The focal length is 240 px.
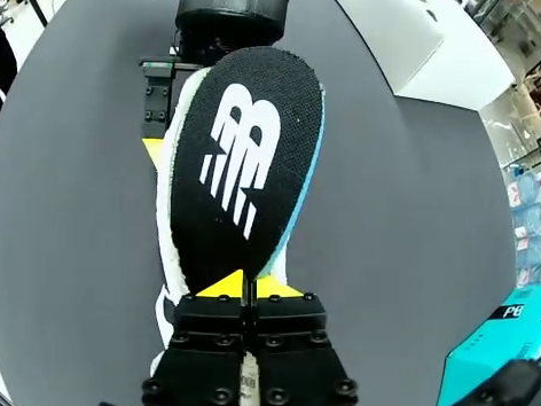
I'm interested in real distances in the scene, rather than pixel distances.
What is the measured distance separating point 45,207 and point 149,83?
20.2 centimetres

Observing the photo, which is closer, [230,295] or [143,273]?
[230,295]

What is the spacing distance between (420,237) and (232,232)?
0.868 feet

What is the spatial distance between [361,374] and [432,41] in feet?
1.347

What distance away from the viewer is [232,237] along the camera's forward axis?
4.23 inches

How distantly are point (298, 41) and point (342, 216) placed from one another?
26.6cm

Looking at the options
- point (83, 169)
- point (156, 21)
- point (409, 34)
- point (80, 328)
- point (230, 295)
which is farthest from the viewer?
point (156, 21)

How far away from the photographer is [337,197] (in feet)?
0.840

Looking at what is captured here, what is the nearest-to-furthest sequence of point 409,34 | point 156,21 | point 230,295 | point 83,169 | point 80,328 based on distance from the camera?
1. point 230,295
2. point 80,328
3. point 83,169
4. point 409,34
5. point 156,21

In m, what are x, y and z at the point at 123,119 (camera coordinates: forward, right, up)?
(0.233, -0.173, 0.096)

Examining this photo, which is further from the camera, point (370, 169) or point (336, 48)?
point (336, 48)

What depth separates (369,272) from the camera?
24.3 cm

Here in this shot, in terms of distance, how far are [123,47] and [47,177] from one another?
22.3 centimetres

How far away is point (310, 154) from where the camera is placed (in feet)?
0.291

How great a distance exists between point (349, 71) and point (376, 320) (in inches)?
13.22

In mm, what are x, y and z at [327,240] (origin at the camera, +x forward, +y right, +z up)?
(243, 59, -39)

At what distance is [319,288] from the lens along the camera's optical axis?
23.0cm

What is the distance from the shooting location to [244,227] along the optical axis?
0.104m

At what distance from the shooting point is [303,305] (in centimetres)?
8.4

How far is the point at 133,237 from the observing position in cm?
20.9

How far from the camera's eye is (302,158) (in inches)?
3.55

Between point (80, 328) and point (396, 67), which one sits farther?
point (396, 67)

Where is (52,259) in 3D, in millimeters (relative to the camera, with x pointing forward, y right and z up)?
(182, -241, -72)
